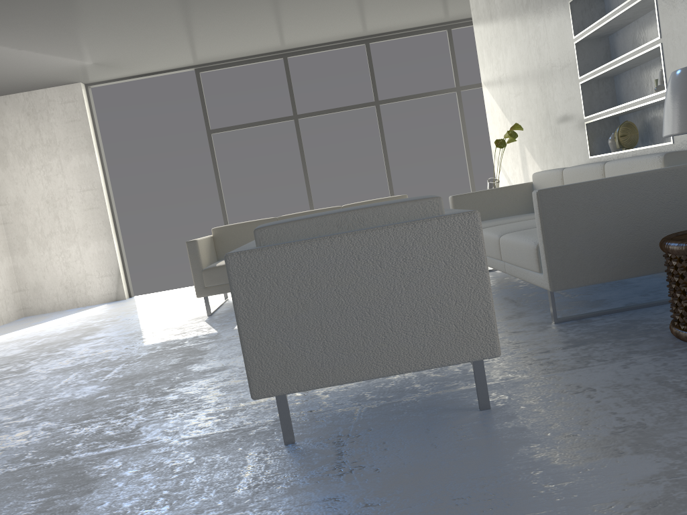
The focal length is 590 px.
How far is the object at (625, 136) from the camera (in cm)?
353.6
